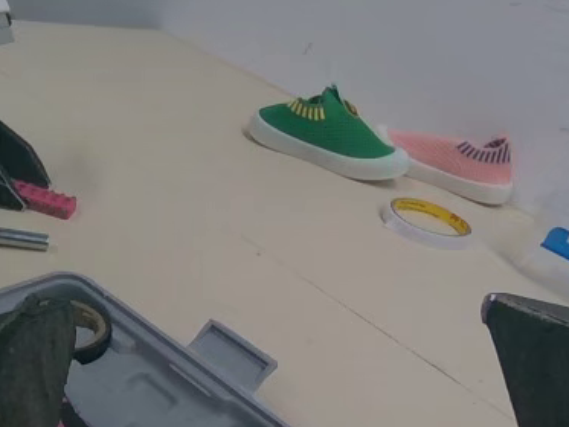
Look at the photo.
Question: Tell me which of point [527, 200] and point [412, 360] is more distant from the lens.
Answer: point [527, 200]

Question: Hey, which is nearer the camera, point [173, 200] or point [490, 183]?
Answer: point [173, 200]

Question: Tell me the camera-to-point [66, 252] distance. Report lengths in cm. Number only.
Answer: 35.2

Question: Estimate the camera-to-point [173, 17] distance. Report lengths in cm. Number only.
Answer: 98.5

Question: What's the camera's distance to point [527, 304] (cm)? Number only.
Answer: 9.3

